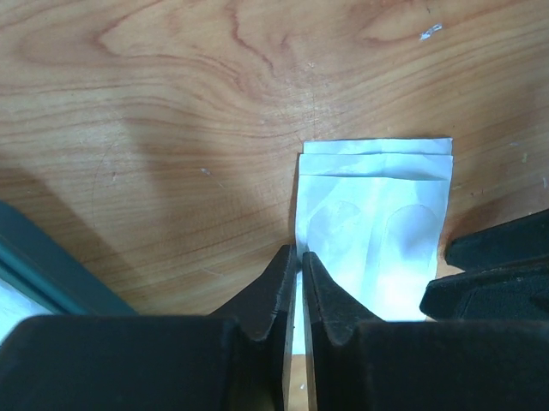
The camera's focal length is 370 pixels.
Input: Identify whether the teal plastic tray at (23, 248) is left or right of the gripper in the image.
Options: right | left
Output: left
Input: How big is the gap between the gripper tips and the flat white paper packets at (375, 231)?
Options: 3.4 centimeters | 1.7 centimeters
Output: 3.4 centimeters
